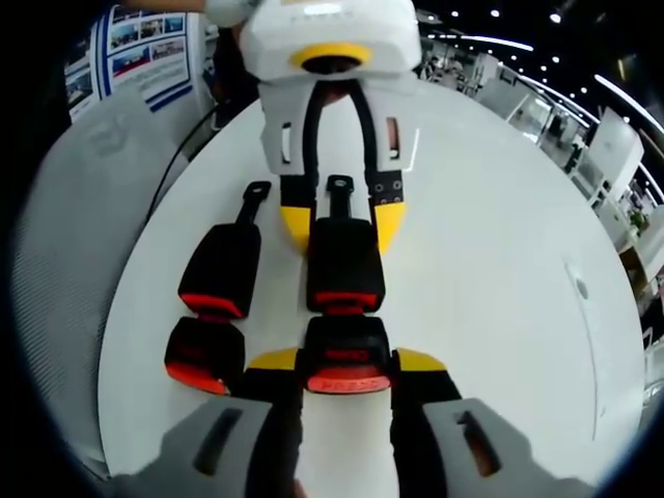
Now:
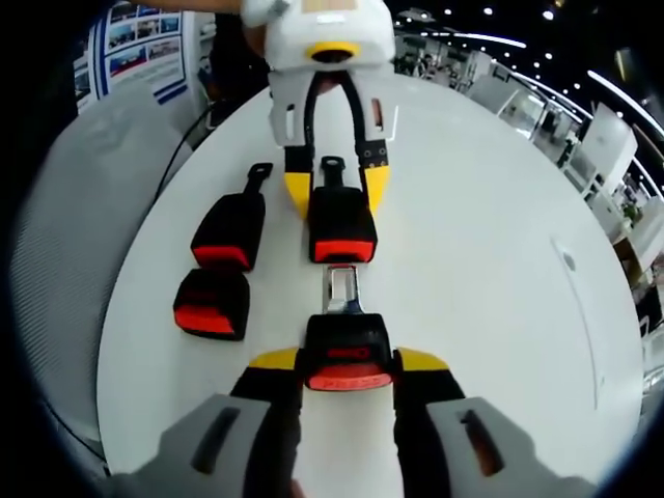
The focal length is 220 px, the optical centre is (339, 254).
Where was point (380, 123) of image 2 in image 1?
[396, 148]
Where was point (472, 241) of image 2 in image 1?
[486, 275]
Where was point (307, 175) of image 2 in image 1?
[307, 210]
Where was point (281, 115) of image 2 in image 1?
[275, 135]
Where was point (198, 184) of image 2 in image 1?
[192, 203]
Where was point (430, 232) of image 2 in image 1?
[442, 268]
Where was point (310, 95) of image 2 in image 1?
[311, 111]
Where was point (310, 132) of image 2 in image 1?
[312, 155]
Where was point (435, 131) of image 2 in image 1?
[446, 141]
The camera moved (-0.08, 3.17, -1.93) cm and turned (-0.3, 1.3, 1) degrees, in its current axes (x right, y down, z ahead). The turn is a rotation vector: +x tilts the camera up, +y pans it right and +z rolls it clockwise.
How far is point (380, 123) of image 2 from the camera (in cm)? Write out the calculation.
Match in image 1: (396, 148)
Lens distortion: too large to triangulate
Estimated depth ≈ 14.5 cm
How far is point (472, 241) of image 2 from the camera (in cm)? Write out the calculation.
Match in image 1: (486, 275)
Lens distortion: too large to triangulate
Estimated depth ≈ 20.6 cm
